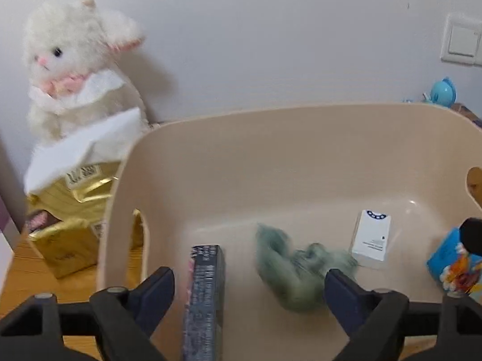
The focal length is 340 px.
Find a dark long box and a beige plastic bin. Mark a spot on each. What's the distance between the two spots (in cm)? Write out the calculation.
Dark long box: pixel (204, 296), depth ≈ 25.1 cm
Beige plastic bin: pixel (286, 126), depth ≈ 28.2 cm
Offset in the image plane ≈ 15.3 cm
Depth offset = 28.2 - 25.1 = 3.1 cm
Distance = √(offset in the image plane² + depth offset²) = √(15.3² + 3.1²) = 15.6 cm
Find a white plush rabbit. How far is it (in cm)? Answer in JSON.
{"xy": [80, 59], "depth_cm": 32.3}
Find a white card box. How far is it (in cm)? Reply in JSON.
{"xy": [371, 240], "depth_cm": 29.7}
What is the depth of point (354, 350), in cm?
6.7
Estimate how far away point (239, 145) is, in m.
0.29
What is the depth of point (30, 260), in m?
0.31
